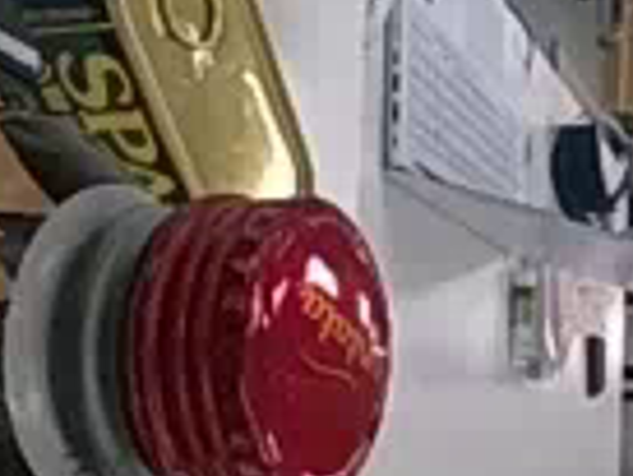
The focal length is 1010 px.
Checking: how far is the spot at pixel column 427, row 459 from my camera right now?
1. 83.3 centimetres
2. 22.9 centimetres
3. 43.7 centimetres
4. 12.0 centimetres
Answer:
1.
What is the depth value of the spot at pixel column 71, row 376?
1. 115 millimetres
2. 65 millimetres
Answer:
1.
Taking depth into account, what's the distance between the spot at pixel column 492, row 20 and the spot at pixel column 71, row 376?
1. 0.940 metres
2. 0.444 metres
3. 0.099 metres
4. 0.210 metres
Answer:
1.
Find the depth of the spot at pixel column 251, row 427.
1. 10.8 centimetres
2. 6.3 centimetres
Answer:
1.
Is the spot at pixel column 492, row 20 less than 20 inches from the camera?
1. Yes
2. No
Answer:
2.
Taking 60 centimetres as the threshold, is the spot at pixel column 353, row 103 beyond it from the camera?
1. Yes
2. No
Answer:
2.
